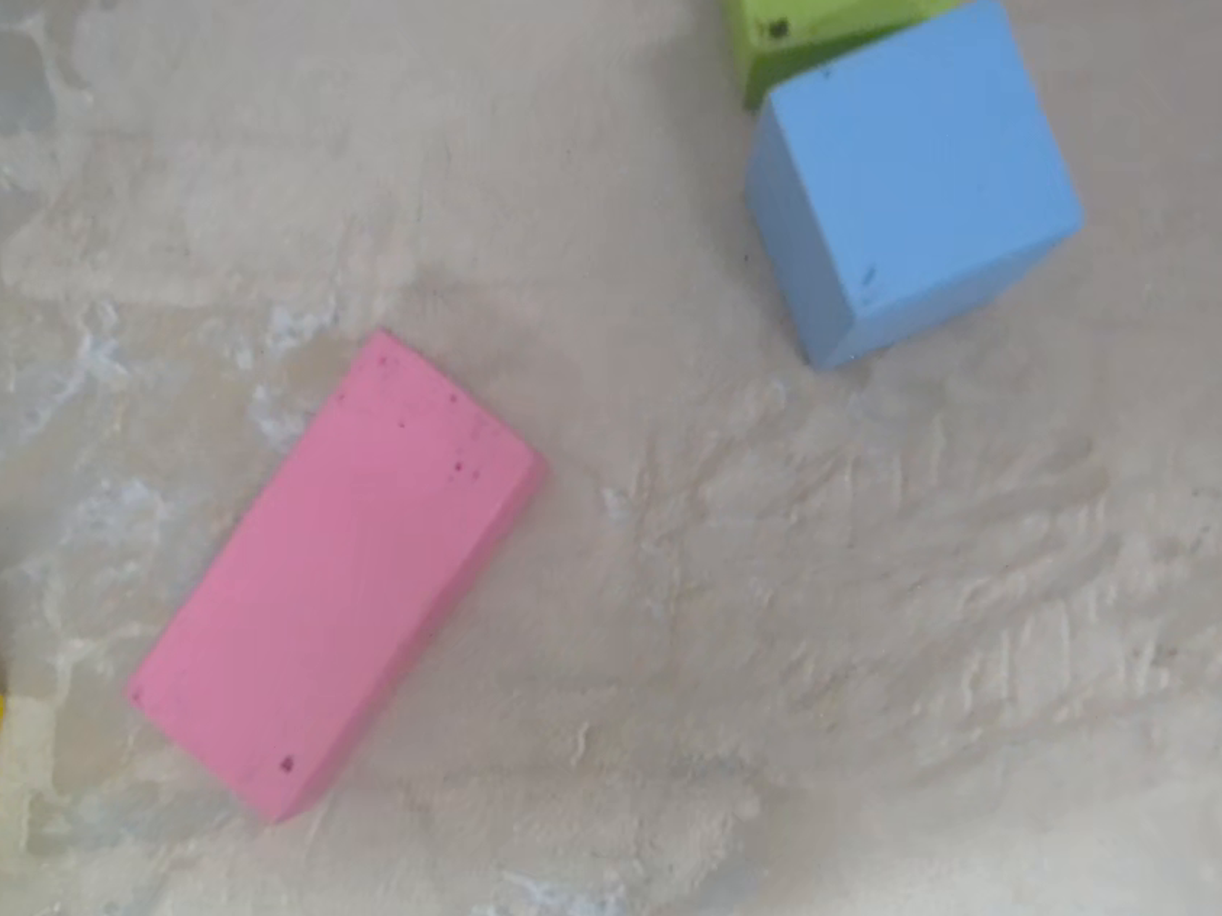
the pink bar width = 3.1 centimetres.
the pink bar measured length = 6.0 centimetres.
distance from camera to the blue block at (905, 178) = 12.1 centimetres.
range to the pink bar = 13.7 centimetres.
